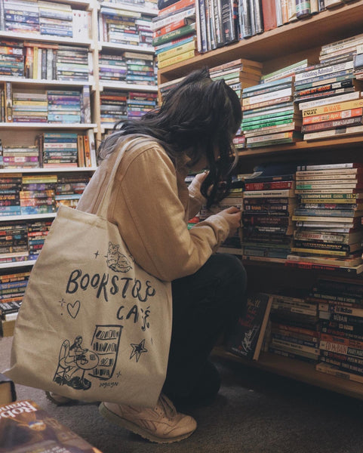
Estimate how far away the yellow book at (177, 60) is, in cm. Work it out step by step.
Endpoints: (157, 65), (196, 53)
True size ≈ 15.2 cm
Size in pixels = √((196 − 157)² + (65 − 53)²) = 41 px
Focal length ≈ 440 px
Distance = focal length × true size ÷ size in pixels = 440 × 15.2 ÷ 41 = 163.1 cm
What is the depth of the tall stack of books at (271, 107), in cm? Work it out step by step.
Endpoints: (272, 81), (272, 145)
True size ≈ 20.0 cm
Size in pixels = 145 − 81 = 64 px
Distance = focal length × true size ÷ size in pixels = 440 × 20.0 ÷ 64 = 137.5 cm
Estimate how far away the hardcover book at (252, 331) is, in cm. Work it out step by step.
Endpoints: (259, 293), (241, 357)
True size ≈ 22.2 cm
Size in pixels = √((259 − 241)² + (357 − 293)²) = 66 px
Distance = focal length × true size ÷ size in pixels = 440 × 22.2 ÷ 66 = 148.0 cm
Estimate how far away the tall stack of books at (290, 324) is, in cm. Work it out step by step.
Endpoints: (294, 297), (294, 358)
True size ≈ 19.7 cm
Size in pixels = 358 − 297 = 61 px
Distance = focal length × true size ÷ size in pixels = 440 × 19.7 ÷ 61 = 142.1 cm
